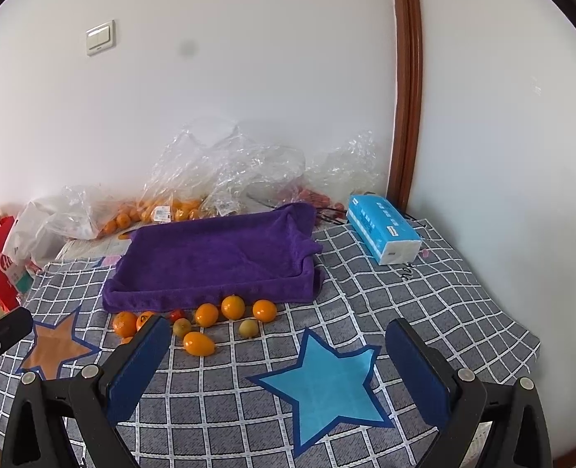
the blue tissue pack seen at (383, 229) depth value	42.3 cm.
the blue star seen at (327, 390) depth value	25.2 cm.
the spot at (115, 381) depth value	5.6 cm.
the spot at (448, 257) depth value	46.3 cm.
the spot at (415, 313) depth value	34.1 cm.
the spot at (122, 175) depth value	58.1 cm.
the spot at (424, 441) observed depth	18.2 cm.
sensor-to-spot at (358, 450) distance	18.9 cm.
